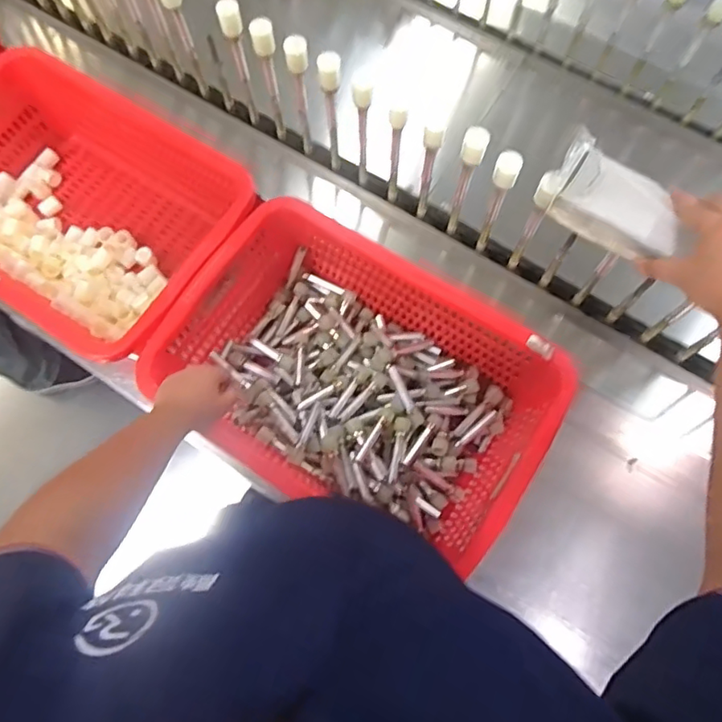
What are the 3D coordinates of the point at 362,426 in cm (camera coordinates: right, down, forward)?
(0.2, 9.4, 80.7)

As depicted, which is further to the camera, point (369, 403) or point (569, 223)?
point (369, 403)

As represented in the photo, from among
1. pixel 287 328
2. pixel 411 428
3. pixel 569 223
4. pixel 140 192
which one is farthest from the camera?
pixel 140 192

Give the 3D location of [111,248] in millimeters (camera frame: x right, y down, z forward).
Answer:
(-418, -188, 937)

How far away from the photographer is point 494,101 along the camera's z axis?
97.9 centimetres

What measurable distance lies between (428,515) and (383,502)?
74 millimetres

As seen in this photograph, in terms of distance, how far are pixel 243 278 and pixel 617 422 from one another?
622 mm

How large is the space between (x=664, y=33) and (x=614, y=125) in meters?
0.17

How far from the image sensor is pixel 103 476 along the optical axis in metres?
0.55

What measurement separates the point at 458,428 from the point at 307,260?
352 mm

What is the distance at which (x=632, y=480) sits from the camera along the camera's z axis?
33.19 inches

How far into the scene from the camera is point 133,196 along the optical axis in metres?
1.00

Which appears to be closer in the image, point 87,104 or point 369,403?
point 369,403

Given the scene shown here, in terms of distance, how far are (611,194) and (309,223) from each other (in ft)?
1.38

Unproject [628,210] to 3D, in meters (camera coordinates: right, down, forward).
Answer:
(0.260, -0.147, 0.544)

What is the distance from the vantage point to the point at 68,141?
1.02 meters

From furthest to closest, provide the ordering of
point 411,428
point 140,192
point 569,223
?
point 140,192
point 411,428
point 569,223

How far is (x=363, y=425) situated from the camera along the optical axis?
2.651 ft

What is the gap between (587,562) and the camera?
2.830 ft

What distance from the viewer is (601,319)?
2.486ft

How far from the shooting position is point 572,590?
82.0cm

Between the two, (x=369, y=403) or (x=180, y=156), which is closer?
(x=369, y=403)

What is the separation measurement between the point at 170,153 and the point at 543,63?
64.4cm
